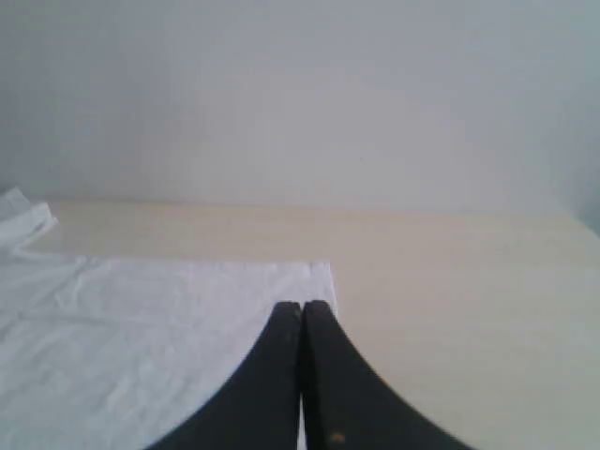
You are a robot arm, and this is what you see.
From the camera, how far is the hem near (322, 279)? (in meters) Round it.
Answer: I'd say 0.54m.
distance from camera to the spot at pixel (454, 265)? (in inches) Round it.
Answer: Maybe 23in.
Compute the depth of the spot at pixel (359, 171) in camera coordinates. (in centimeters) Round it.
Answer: The depth is 69cm.
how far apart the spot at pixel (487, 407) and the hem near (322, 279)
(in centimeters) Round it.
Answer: Roughly 22cm.
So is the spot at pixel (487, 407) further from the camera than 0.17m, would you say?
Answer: Yes.
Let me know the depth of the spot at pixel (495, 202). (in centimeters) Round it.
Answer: About 71cm from the camera.
